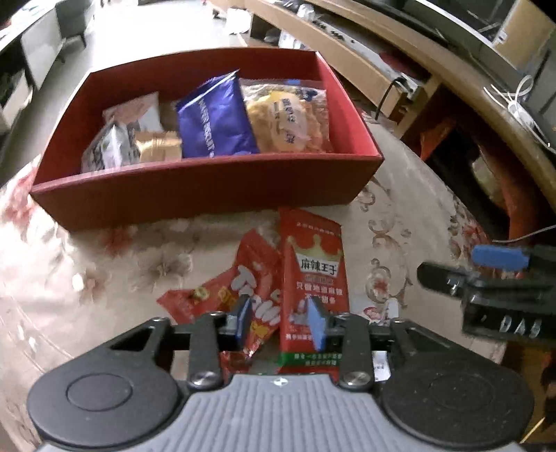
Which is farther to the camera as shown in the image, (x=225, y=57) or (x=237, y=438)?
(x=225, y=57)

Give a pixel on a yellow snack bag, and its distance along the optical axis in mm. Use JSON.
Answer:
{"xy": [288, 122], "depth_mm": 199}

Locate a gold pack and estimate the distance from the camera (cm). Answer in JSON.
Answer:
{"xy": [160, 146], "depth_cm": 20.0}

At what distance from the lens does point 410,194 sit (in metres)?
0.27

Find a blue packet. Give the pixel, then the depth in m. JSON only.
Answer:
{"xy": [215, 122], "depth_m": 0.188}

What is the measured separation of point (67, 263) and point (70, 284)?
0.79 inches

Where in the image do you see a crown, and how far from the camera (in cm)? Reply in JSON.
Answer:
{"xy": [313, 264], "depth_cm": 18.7}

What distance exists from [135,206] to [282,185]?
114 mm

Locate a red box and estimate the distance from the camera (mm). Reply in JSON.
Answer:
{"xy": [209, 181], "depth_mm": 169}

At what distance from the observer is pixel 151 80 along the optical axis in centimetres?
22.7

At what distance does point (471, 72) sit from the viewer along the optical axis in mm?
303

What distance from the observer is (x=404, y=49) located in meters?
0.27

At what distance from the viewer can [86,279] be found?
0.17 meters

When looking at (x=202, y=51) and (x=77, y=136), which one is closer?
(x=77, y=136)

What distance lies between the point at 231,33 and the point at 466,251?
103.5 cm

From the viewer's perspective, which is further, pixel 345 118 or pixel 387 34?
pixel 387 34

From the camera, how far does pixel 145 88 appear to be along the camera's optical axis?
0.23 meters

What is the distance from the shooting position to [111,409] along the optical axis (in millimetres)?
40

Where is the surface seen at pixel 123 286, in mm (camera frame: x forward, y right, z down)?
(176, -124, 36)

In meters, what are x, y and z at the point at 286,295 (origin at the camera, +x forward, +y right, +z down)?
(0.170, 0.005, 0.036)

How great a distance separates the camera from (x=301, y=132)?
8.06 inches

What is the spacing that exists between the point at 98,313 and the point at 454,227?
1.229 feet
